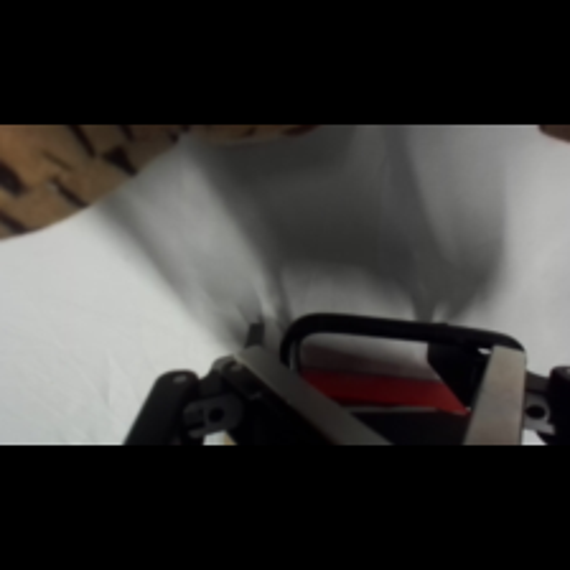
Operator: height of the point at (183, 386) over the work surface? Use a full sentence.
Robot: The point at (183, 386) is 63 mm above the work surface.
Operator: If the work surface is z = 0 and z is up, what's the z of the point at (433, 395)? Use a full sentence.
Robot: Relative to the work surface, the height of the point at (433, 395) is 18 mm.
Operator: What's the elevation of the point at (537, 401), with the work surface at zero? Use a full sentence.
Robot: Relative to the work surface, the height of the point at (537, 401) is 60 mm.
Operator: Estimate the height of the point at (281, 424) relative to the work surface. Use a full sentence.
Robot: Relative to the work surface, the height of the point at (281, 424) is 74 mm.
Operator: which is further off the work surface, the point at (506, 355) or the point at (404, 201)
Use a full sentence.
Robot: Of the point at (506, 355) and the point at (404, 201), the point at (506, 355) is higher.
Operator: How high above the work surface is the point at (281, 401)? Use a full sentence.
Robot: Measured up from the work surface, the point at (281, 401) is at 71 mm.
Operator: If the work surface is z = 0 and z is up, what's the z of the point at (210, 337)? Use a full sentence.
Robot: Measured up from the work surface, the point at (210, 337) is at 0 mm.
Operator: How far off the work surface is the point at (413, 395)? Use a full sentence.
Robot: Measured up from the work surface, the point at (413, 395) is at 18 mm.
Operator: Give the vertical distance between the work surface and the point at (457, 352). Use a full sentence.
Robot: Relative to the work surface, the height of the point at (457, 352) is 35 mm.
